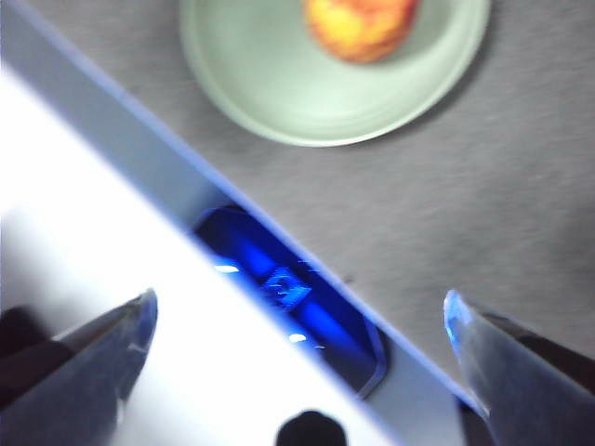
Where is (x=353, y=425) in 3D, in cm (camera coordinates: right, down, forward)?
(3.1, 13.1, 27.1)

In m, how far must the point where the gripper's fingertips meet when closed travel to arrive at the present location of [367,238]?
0.155

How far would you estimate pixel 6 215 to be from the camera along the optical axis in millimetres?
337

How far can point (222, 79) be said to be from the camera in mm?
311

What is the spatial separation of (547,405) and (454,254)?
7.37 inches

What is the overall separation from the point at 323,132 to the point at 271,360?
0.158 m

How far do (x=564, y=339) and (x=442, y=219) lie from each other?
0.327 ft

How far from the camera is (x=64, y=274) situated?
0.321 m

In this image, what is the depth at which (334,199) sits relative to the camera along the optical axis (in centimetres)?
28.9

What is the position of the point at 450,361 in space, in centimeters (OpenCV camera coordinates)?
(9.1, 8.8, 26.4)

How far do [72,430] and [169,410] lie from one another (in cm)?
22.7

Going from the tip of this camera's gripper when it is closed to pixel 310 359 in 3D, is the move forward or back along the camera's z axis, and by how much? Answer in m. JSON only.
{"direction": "forward", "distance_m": 0.147}

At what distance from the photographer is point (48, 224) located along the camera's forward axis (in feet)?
1.074

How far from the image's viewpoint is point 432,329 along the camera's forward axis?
0.879 ft

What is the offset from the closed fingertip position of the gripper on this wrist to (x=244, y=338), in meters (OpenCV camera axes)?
(-0.041, 0.054, 0.153)

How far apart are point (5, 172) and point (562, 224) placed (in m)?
0.412

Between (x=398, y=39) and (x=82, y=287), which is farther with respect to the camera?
(x=82, y=287)

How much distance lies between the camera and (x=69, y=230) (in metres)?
0.323

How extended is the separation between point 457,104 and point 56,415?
0.272m

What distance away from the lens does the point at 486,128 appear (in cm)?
27.3

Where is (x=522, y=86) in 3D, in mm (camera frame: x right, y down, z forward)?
(140, -87, 271)

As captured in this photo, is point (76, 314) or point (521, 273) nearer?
point (521, 273)

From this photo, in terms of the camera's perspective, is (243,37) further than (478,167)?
Yes

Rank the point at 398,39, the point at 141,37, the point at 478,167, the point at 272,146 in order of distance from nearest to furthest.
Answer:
the point at 398,39
the point at 478,167
the point at 272,146
the point at 141,37

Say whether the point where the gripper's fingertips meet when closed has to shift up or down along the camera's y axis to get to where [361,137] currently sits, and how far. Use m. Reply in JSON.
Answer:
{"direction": "up", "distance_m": 0.080}

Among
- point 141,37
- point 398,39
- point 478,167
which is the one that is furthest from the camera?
point 141,37

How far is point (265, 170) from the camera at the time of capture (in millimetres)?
301
